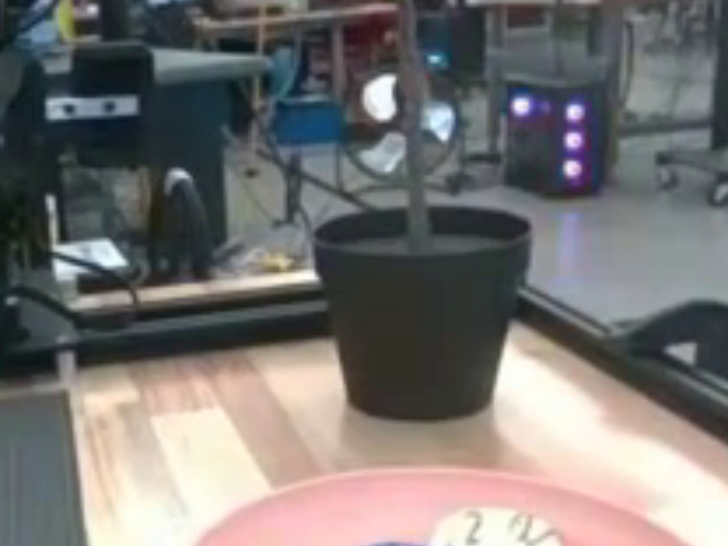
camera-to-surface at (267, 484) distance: 55.9 cm.
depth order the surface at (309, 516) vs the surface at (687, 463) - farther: The surface at (687, 463).
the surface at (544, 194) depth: 446.1 cm.
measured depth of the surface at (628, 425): 63.2 cm.
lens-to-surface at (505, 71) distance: 441.4 cm.
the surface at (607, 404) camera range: 65.9 cm.
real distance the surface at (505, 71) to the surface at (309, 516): 403.7 cm.
